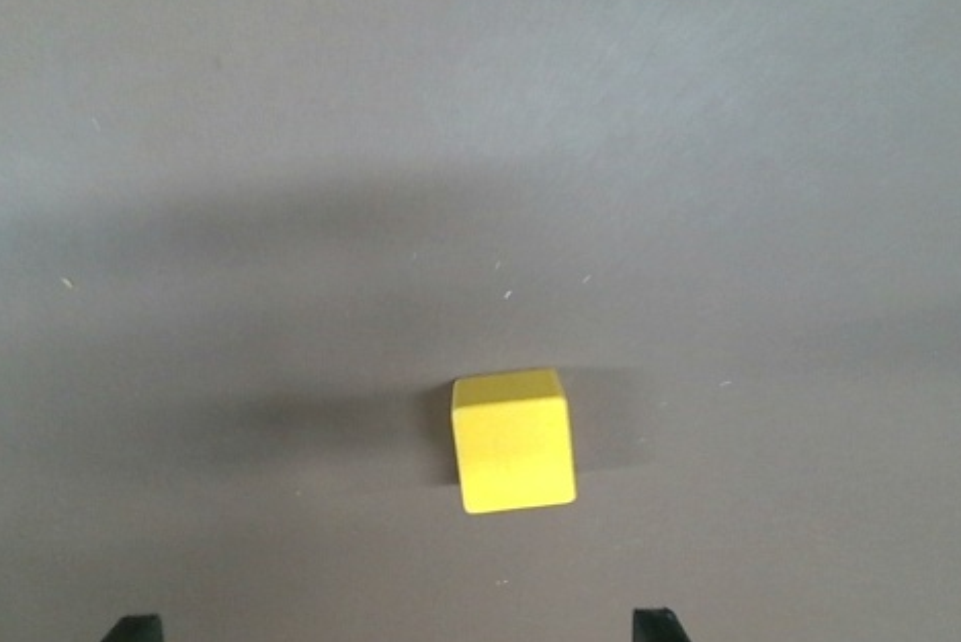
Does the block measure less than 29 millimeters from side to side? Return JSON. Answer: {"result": false}
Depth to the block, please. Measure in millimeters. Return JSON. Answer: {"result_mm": 356}
